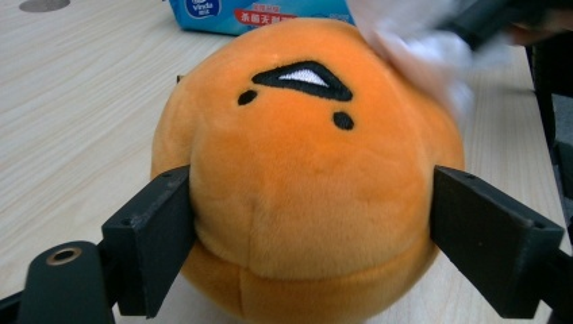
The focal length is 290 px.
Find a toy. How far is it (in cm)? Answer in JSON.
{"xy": [304, 182], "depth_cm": 7.2}
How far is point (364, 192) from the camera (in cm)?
7.3
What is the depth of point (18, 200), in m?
0.161
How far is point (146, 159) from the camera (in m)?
0.186
